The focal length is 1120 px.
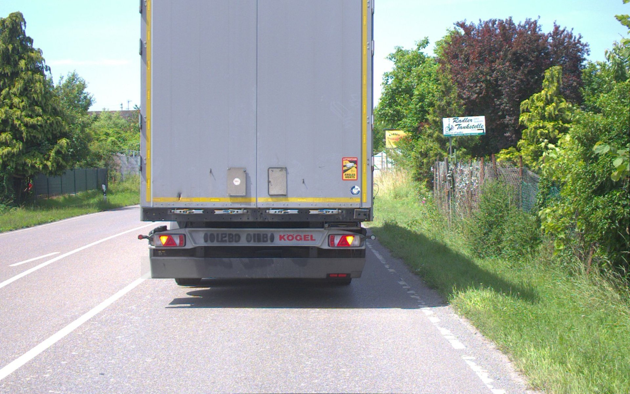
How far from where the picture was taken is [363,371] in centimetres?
873

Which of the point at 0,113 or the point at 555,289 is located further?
the point at 0,113

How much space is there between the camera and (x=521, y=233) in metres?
17.5

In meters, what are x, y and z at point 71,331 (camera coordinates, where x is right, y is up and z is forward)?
(-2.32, -1.31, 10.79)

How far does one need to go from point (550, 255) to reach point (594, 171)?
440 centimetres

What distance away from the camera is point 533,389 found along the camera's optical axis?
7.96 metres

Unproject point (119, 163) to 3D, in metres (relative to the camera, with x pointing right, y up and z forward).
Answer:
(-11.03, 1.70, 64.27)

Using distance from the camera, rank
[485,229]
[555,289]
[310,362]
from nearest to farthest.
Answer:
1. [310,362]
2. [555,289]
3. [485,229]

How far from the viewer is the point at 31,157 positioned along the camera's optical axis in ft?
138

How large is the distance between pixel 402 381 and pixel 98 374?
7.54ft

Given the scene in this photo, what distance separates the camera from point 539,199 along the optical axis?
18.4 metres

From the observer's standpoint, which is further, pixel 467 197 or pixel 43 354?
pixel 467 197

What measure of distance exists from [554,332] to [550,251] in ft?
23.7

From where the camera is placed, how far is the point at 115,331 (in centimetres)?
1083

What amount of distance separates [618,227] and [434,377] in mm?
4269

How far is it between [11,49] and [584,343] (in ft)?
121

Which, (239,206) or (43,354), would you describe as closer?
(43,354)

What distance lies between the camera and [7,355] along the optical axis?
9.42m

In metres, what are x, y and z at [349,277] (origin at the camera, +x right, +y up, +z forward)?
(0.40, -0.92, 12.28)

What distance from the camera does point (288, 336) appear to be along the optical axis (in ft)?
34.4

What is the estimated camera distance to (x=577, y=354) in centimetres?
850

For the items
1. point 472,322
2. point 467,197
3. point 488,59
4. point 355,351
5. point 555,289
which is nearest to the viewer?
point 355,351

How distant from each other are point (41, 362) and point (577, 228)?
8029 mm
